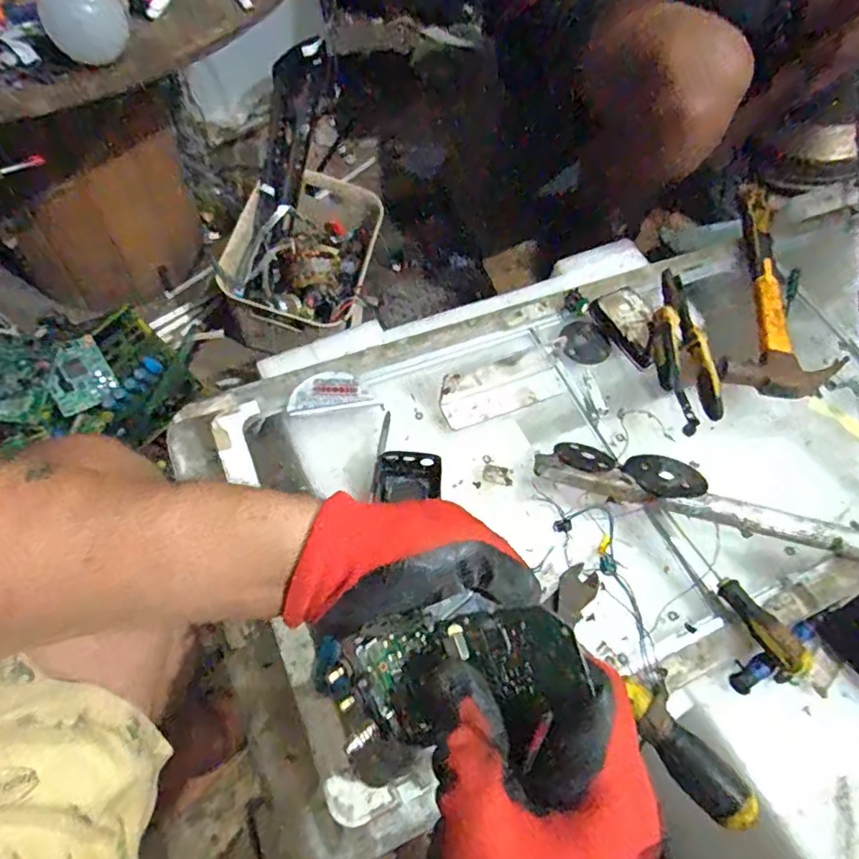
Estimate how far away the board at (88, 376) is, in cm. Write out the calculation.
Edge pixels: (61, 346), (96, 407)
Actual span across the view ≈ 9.9 cm
Apparent span = √((96 - 61)² + (407 - 346)²) = 70 px
Focal length ≈ 580 px
Depth = focal length · actual span / apparent span = 580 · 9.9 / 70 = 82.0 cm
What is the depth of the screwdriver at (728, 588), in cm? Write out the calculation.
Edge pixels: (646, 513), (806, 671)
Actual span across the view ≈ 19.3 cm
Apparent span = √((806 - 646)² + (671 - 513)²) = 225 px
Depth = focal length · actual span / apparent span = 580 · 19.3 / 225 = 49.8 cm
